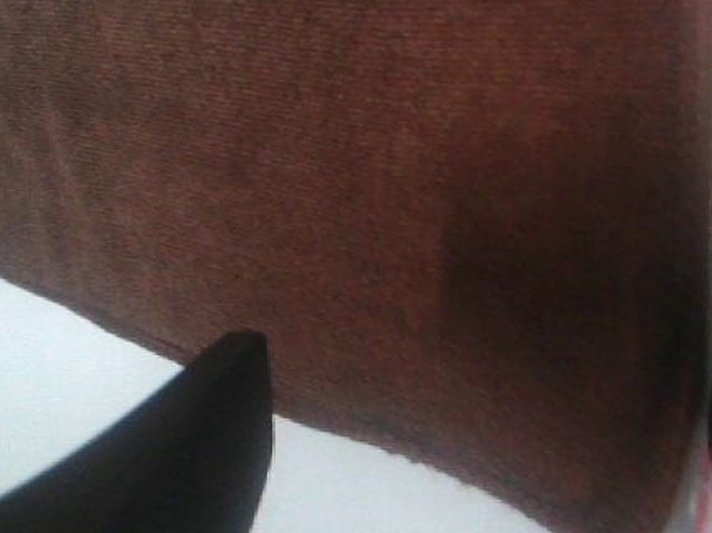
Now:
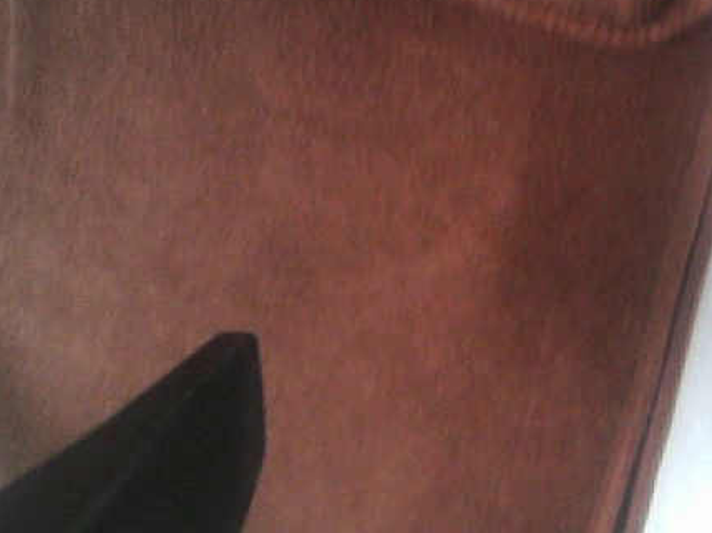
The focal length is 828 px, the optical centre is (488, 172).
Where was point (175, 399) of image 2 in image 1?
on the gripper
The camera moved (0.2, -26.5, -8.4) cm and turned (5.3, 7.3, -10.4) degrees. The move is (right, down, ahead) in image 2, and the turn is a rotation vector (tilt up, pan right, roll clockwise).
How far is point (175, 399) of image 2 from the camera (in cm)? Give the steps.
Match in image 1: it moves with the camera, so can't triangulate
Estimated depth ≈ 9.5 cm
